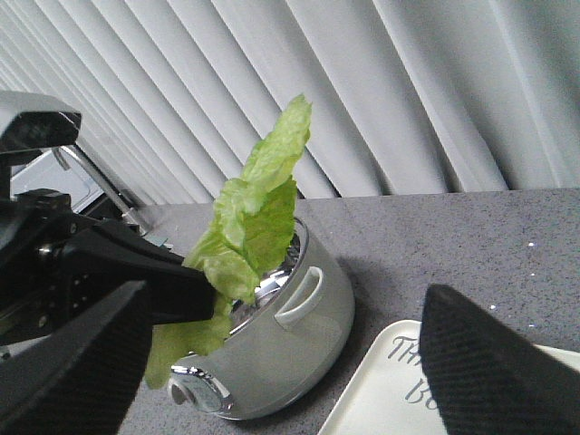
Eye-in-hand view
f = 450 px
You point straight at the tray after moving 9.8cm to the right and 27.6cm down.
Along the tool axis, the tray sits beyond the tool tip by 25.1cm.
